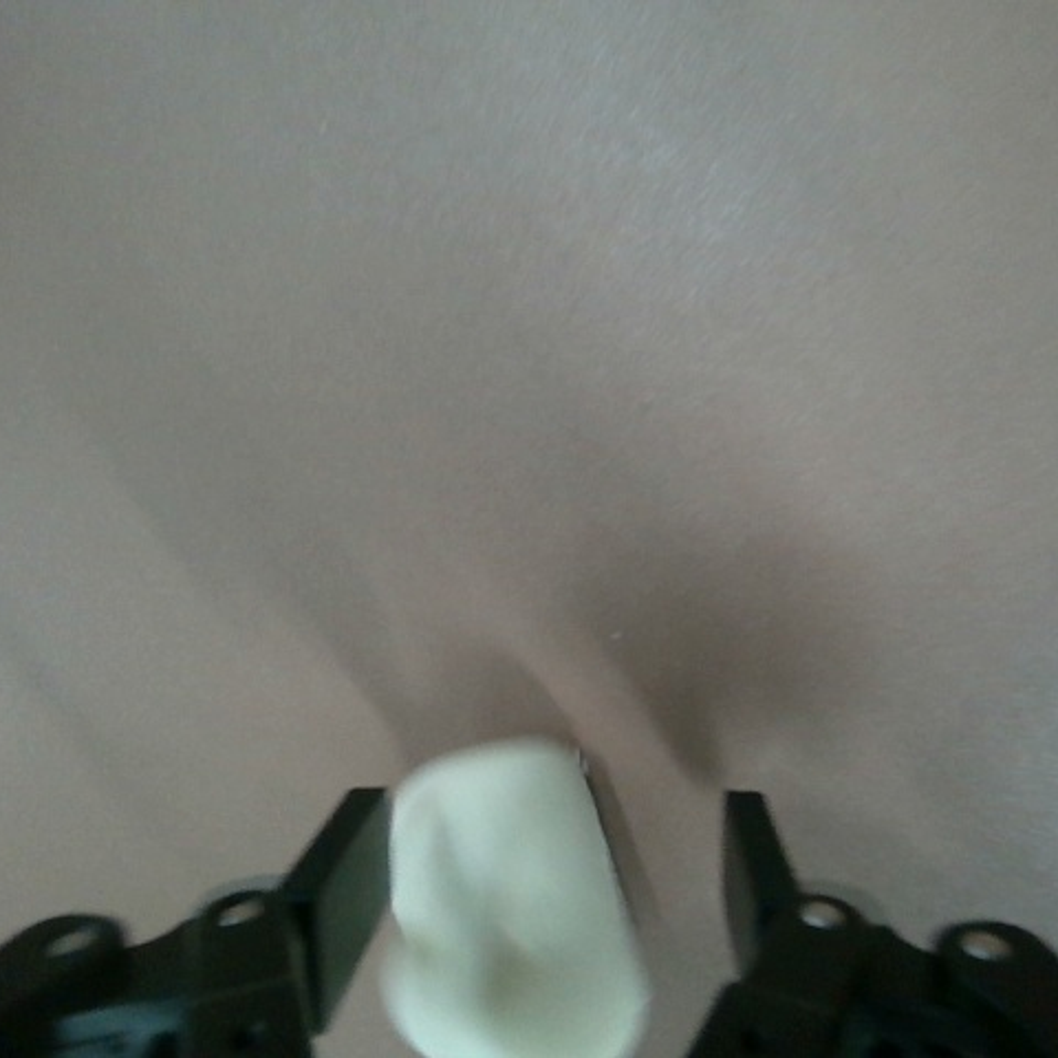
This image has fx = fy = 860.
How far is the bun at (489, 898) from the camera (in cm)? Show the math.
True size ≈ 4.5 cm
Opposite edges: (391, 898), (624, 898)
Apparent size = 624 - 391 = 233 px
Depth = focal length × true size / apparent size = 860 × 4.5 / 233 = 16.6 cm
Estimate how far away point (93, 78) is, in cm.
19.2
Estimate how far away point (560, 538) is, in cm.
17.8
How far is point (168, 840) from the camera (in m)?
0.216
